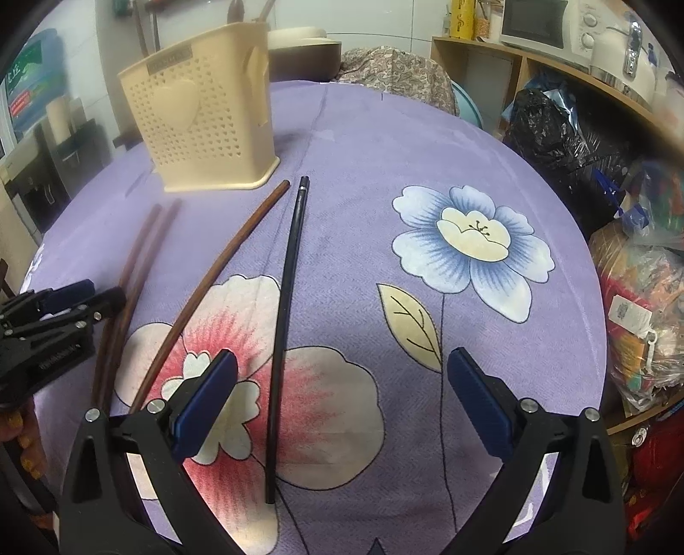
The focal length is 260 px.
Answer this for the image: the point at (x=338, y=296) closer to the camera than the point at (x=328, y=205)? Reply YES or NO.
YES.
Distance of the point at (x=202, y=196) from the lens?
Roughly 22.4cm.
What is the Euclidean distance between the point at (x=474, y=144) and the point at (x=502, y=207)?
Roughly 14.0cm.
I want to know how far the point at (x=360, y=398) is from the camera.
Roughly 11.6cm.
